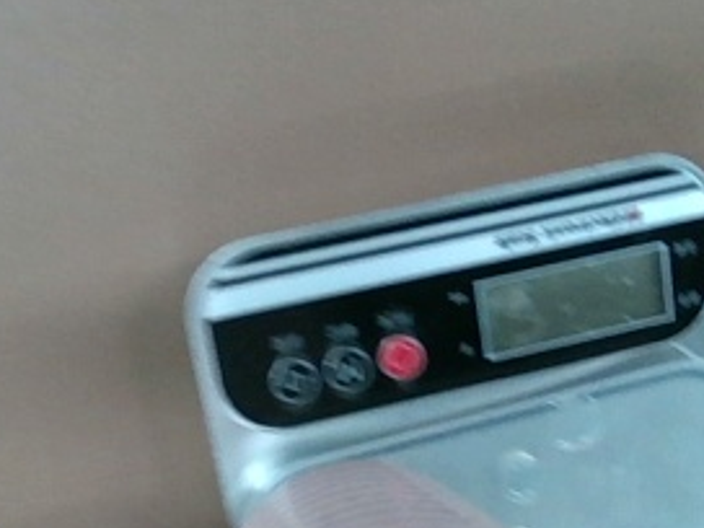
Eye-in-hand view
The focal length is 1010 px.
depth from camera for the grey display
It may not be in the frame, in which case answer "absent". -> The camera is separated from the grey display by 11.0 inches.
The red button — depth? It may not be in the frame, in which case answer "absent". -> Along the camera's viewing axis, the red button is 10.6 inches out.
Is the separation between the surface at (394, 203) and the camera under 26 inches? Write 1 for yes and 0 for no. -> 1
